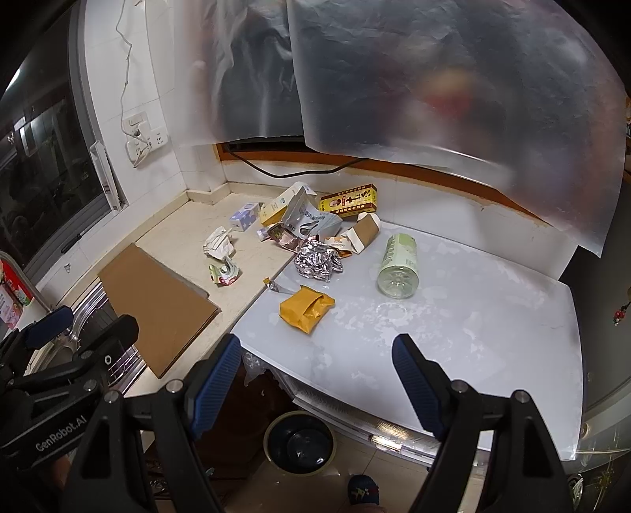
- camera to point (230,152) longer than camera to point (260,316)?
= Yes.
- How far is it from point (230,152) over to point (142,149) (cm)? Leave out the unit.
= 29.5
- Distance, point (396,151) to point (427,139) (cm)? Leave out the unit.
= 5.9
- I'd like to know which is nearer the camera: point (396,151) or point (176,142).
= point (396,151)
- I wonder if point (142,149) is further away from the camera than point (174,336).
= Yes.
